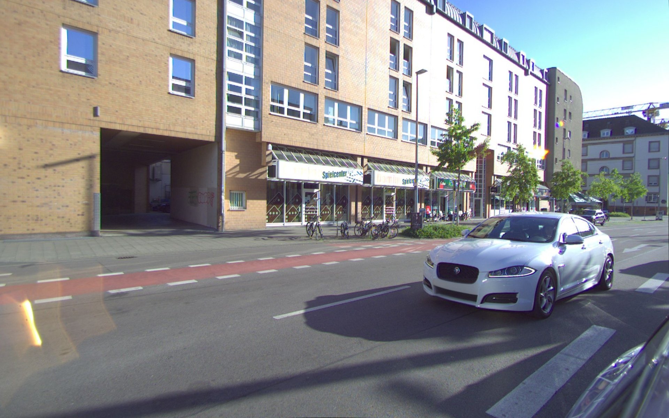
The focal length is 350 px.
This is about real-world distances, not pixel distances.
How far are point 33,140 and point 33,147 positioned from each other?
26 centimetres

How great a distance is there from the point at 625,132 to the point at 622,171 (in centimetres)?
737

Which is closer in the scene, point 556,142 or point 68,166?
point 68,166

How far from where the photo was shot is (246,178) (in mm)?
19044

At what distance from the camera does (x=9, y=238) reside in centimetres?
1234

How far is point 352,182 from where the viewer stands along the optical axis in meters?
22.7

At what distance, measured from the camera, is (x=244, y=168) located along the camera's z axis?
1893 cm

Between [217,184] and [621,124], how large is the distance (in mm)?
85504

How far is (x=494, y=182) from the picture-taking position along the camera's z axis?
3719 cm

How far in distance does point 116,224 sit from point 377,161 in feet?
62.8

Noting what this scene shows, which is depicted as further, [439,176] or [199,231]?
[439,176]

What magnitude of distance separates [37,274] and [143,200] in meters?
25.1

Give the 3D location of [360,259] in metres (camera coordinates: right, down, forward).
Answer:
(0.88, 1.51, 9.96)

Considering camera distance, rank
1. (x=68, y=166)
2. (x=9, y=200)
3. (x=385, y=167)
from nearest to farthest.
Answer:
(x=9, y=200)
(x=68, y=166)
(x=385, y=167)

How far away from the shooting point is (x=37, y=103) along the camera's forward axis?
1283 cm

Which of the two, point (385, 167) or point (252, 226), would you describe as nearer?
point (252, 226)

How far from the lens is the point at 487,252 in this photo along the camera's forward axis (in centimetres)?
506

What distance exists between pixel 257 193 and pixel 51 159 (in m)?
9.11

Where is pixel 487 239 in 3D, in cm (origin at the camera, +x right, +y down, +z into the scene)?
(253, 54, 555)

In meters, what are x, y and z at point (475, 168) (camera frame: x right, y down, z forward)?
(14.29, -3.41, 33.96)

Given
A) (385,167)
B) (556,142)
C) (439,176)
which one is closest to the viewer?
(385,167)

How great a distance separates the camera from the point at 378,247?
1315 centimetres

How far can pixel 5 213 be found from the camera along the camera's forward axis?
40.4 ft
